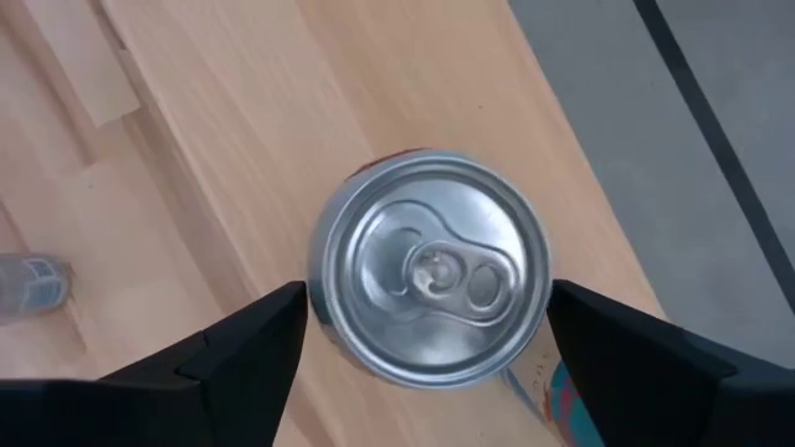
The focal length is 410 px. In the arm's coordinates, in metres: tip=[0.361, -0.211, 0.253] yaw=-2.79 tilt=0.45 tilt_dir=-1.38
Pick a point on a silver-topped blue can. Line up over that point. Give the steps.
Silver-topped blue can: at (427, 284)
Where the gripper would land: (433, 295)
Gap right in the image ≈ -0.003 m
Gap up in the image ≈ 0.003 m
Image right, in the arm's axes = (cos(yaw), sin(yaw)) = (cos(-2.79), sin(-2.79)) = (-0.939, -0.344)
Image up, in the arm's axes = (-sin(yaw), cos(yaw)) = (0.344, -0.939)
Move = gap right * image right + gap up * image up = -0.003 * (-0.939, -0.344) + 0.003 * (0.344, -0.939) = (0.004, -0.002) m
New position = tip + move = (0.361, -0.211) + (0.004, -0.002) = (0.365, -0.213) m
Distance to move = sqrt(0.004^2 + (-0.002)^2) = 0.004 m
Already lined up (within 0.02 m)? 0.004 < 0.02, so yes
